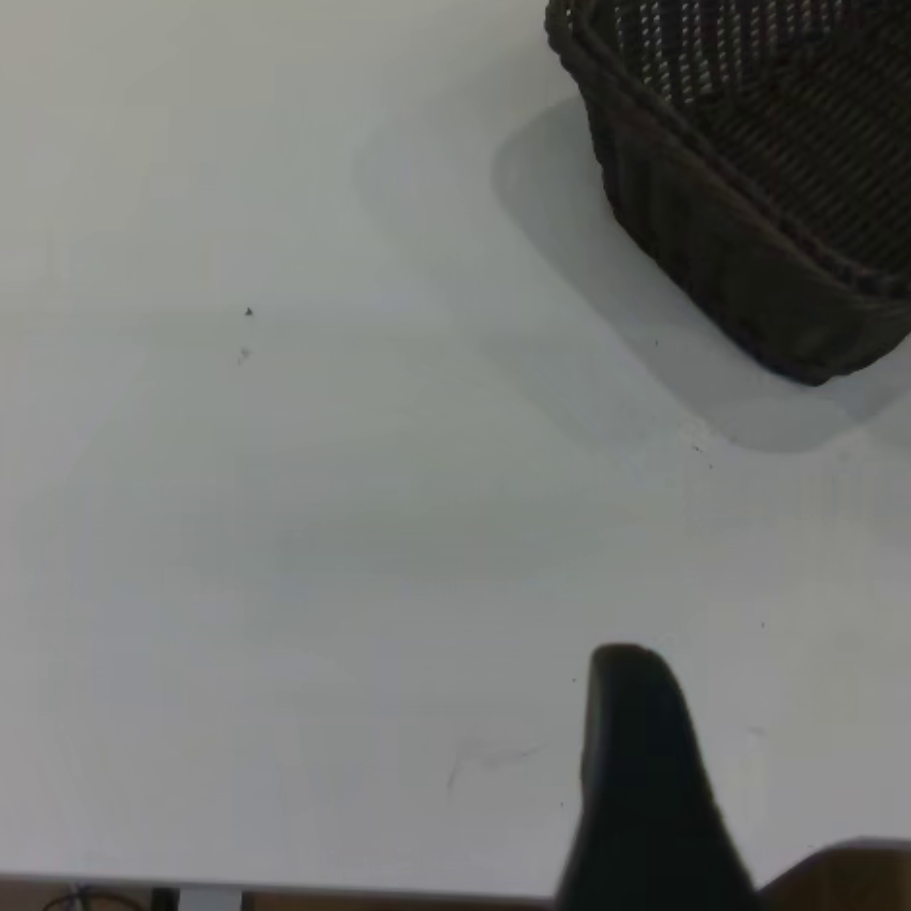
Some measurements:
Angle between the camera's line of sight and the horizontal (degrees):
63
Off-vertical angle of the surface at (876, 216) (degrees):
89
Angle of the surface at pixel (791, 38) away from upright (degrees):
26
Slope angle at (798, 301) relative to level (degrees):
70
